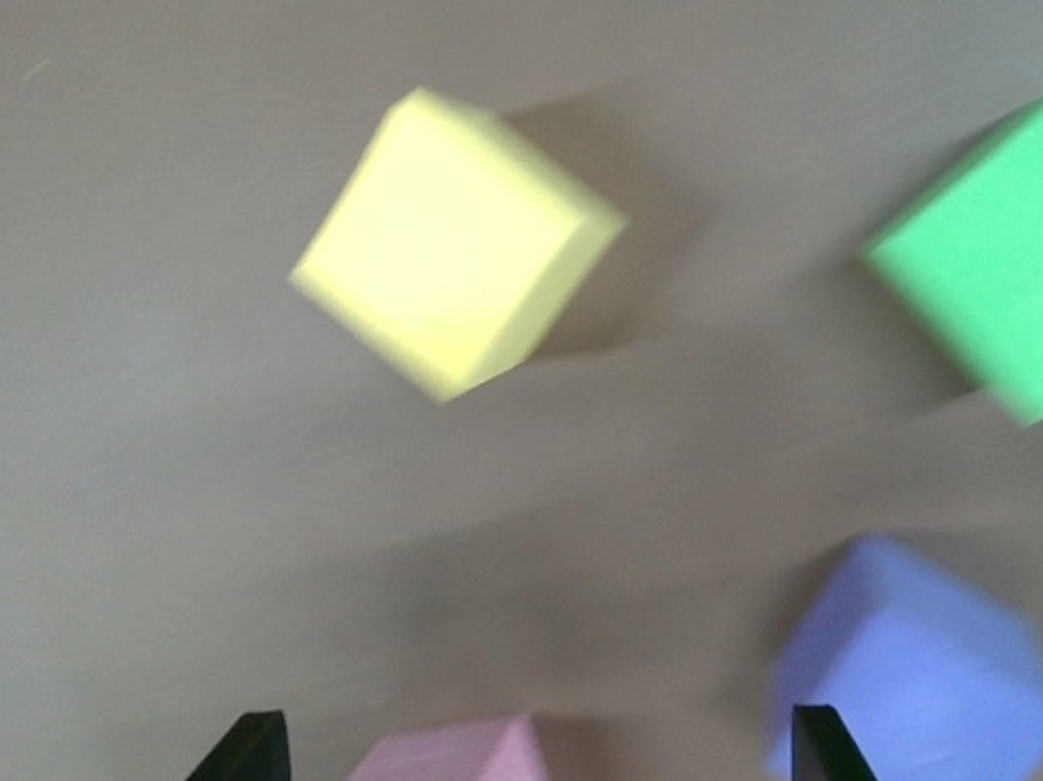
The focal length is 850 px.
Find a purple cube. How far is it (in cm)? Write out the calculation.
Location: (947, 685)
Edge pixels: (794, 634), (1031, 773)
Apparent size = sqrt((1031 - 794)**2 + (773 - 634)**2) = 275 px
True size ~ 7.9 cm
Distance from the camera = focal length * true size / apparent size = 850 * 7.9 / 275 = 24.4 cm
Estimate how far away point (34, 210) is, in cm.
33.6
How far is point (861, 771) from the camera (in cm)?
12.3
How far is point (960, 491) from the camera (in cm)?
27.7
